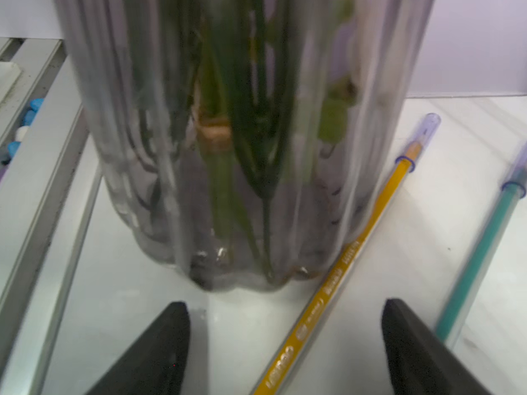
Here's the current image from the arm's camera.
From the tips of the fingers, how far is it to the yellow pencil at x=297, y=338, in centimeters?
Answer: roughly 1.1 cm
